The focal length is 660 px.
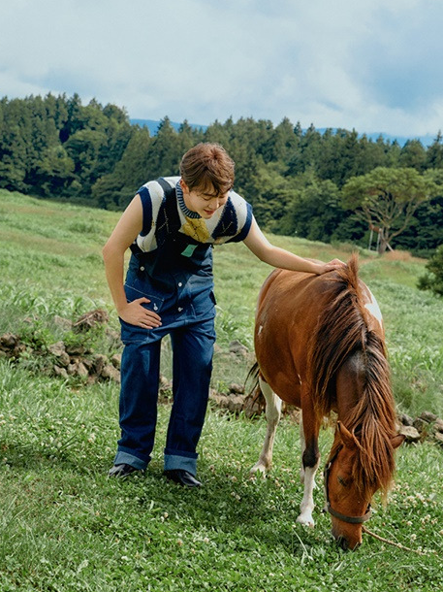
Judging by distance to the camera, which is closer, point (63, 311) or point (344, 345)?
point (344, 345)

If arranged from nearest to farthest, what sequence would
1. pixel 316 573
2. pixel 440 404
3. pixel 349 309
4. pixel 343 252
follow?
pixel 316 573
pixel 349 309
pixel 440 404
pixel 343 252

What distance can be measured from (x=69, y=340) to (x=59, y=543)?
3.84 m

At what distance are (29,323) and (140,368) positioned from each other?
11.0ft

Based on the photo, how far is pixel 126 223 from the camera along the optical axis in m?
4.08

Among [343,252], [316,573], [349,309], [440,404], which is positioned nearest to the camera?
[316,573]

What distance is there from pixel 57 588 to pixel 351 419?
1744mm

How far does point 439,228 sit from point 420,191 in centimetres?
816

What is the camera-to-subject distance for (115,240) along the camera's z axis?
4.09 meters

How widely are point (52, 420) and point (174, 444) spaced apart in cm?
108

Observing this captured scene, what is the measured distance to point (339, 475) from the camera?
3595mm

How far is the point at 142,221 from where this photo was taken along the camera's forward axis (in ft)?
13.5

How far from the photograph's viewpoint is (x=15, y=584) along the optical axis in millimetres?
3001

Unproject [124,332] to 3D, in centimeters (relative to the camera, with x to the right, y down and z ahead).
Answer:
(-66, 25, 451)

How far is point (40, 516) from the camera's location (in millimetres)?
3647

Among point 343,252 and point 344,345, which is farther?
point 343,252

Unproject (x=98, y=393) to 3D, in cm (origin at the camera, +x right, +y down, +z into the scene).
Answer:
(-116, 91, 620)

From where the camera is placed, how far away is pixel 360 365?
3.88 metres

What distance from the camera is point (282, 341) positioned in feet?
15.6

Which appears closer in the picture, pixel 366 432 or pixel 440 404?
pixel 366 432

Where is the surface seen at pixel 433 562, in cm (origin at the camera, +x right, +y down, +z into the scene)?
(122, 153, 376)

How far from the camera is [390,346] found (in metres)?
11.7

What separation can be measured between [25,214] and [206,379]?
3434 cm
